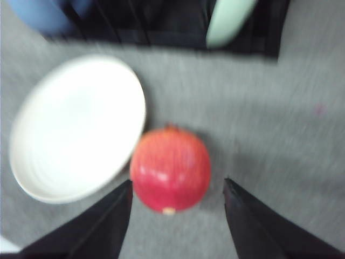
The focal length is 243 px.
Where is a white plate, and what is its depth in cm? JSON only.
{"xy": [75, 126], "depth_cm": 34.2}
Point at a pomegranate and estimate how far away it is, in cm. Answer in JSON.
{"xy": [170, 170], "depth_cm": 20.1}
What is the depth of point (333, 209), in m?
0.215
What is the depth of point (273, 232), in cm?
7.6
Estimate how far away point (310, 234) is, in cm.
7.6
